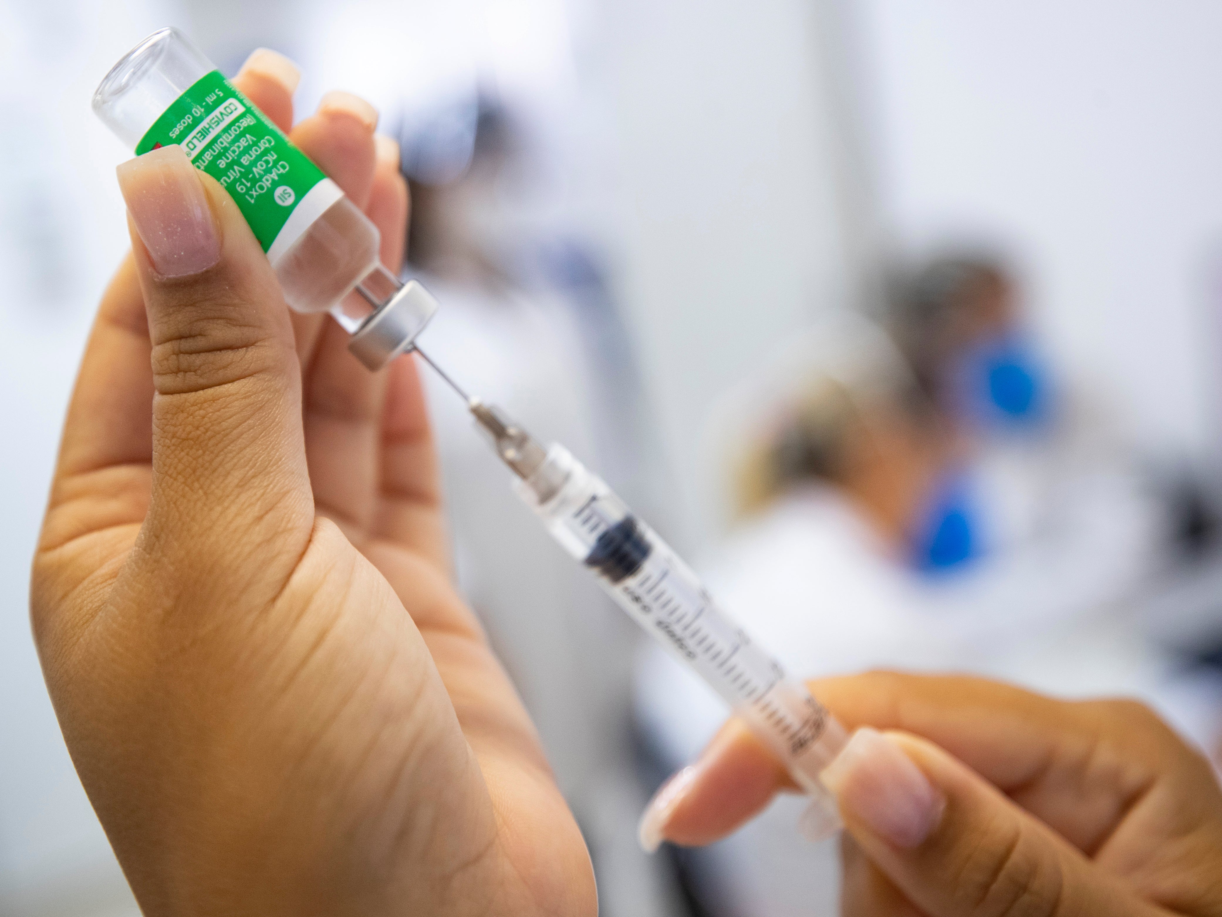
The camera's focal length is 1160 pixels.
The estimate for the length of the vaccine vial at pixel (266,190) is 48 millimeters.
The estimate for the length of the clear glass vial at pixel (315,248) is 50 millimeters.
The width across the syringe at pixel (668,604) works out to 10 millimeters.
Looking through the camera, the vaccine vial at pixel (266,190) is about 134 millimeters away.
